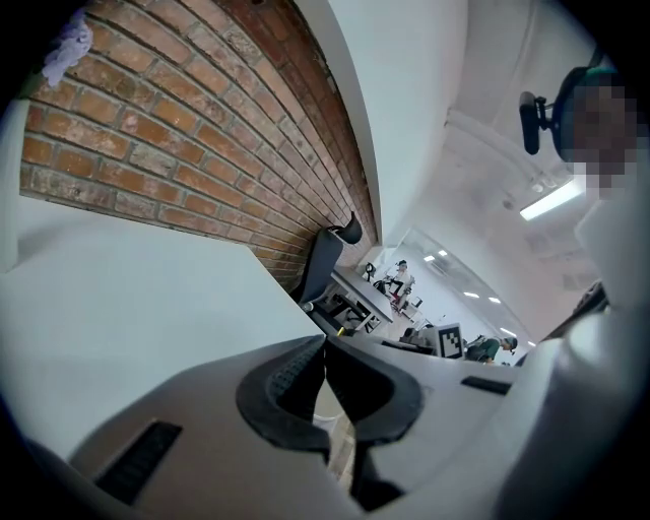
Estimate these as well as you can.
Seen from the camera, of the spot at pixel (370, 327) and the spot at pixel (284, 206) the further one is the spot at pixel (370, 327).
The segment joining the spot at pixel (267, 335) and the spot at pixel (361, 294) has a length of 1.18 m.
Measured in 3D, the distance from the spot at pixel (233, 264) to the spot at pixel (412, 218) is 3.19 m.
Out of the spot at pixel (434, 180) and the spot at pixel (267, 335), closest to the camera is the spot at pixel (267, 335).
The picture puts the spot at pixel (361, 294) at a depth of 1.39 m.
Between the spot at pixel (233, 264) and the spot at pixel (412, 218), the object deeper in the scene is the spot at pixel (412, 218).
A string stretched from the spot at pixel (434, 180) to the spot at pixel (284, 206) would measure 3.28 m.
